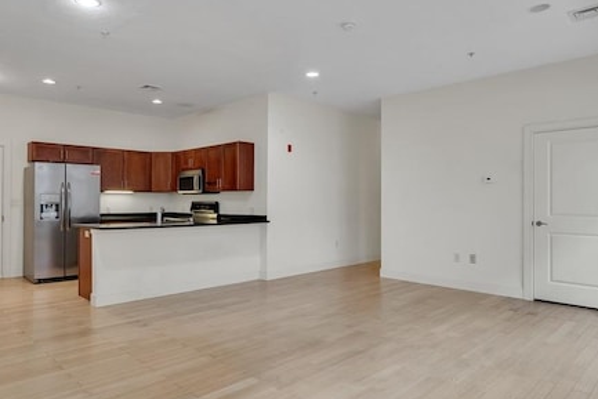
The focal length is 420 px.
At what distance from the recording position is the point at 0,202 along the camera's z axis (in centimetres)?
638

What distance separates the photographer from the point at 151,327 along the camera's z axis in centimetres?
403

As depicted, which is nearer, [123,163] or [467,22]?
[467,22]

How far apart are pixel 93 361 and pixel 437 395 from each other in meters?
2.51

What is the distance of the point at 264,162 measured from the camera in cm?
648

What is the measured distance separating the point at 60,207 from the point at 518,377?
6290 millimetres

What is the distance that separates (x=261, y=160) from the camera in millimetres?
6531

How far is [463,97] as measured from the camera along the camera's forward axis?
5969 mm

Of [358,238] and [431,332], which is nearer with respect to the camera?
[431,332]

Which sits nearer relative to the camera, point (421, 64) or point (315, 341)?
point (315, 341)

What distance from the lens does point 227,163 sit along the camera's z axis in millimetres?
6672

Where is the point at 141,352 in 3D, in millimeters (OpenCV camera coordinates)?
(-1289, 1248, 3389)

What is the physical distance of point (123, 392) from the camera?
2.69m

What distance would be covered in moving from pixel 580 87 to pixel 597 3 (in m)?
1.68

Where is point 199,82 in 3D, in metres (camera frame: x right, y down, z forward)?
(-1.40, -1.64, 5.78)

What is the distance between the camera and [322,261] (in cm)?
739

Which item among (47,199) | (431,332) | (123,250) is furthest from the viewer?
(47,199)

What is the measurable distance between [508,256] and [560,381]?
109 inches

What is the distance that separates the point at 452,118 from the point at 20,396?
578cm

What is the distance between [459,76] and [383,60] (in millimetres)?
1341

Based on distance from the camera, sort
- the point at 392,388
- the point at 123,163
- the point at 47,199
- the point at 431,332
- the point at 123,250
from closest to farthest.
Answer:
the point at 392,388
the point at 431,332
the point at 123,250
the point at 47,199
the point at 123,163

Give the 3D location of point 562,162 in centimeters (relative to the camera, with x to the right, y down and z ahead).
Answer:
(310, -45, 515)

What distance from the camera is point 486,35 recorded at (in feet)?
13.9
